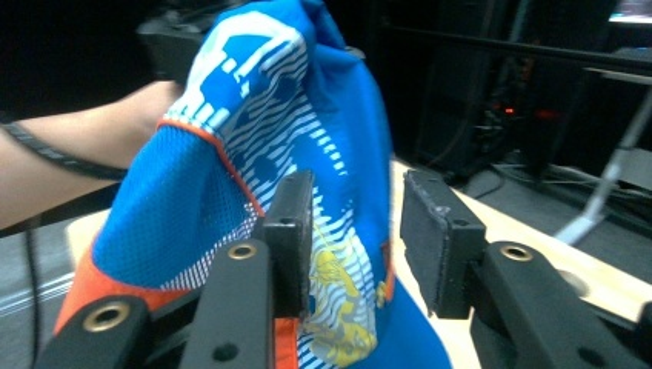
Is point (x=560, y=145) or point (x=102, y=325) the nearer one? Point (x=102, y=325)
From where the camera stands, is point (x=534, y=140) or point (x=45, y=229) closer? Point (x=45, y=229)
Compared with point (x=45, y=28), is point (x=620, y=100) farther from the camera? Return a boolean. True
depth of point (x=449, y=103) About 1.52 meters
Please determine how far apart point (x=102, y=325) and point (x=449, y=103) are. About 1.63 meters
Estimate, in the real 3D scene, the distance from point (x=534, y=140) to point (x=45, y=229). About 2.35 meters
